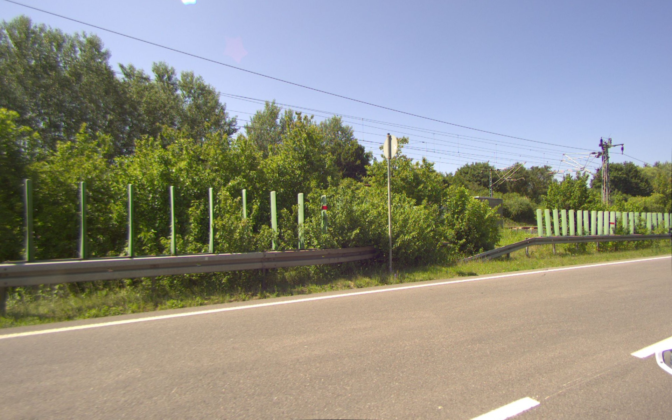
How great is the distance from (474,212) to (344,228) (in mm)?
8125

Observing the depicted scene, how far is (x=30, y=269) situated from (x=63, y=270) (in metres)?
0.39

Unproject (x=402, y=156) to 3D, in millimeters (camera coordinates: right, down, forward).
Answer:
(2723, -2286, 14612)

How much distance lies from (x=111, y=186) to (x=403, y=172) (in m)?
9.74

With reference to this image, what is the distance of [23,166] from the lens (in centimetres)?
706

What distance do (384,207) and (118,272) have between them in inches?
250

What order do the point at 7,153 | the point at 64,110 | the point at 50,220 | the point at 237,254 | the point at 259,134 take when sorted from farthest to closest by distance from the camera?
the point at 259,134 > the point at 64,110 > the point at 50,220 > the point at 7,153 > the point at 237,254

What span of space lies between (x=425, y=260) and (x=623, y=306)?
536 centimetres

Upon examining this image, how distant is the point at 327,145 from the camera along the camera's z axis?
11.2m

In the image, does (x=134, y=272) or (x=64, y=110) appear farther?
(x=64, y=110)

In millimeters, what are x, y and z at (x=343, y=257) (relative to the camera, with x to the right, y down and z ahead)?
(115, 1004, 8024)

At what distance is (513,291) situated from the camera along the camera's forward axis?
6731mm

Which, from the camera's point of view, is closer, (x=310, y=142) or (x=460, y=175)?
(x=310, y=142)

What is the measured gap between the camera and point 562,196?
833 inches

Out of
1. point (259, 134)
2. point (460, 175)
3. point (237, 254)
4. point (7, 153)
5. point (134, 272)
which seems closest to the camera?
point (134, 272)

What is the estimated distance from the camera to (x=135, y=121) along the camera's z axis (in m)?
36.6

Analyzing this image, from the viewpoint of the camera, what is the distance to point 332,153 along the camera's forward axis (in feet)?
35.7

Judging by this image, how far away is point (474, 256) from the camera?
1258 centimetres

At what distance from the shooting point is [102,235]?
7612 mm

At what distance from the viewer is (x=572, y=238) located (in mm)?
16443

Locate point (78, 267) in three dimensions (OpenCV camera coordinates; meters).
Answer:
(-4.02, 0.82, 5.32)

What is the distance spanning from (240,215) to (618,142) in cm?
3957

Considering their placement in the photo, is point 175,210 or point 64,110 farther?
point 64,110
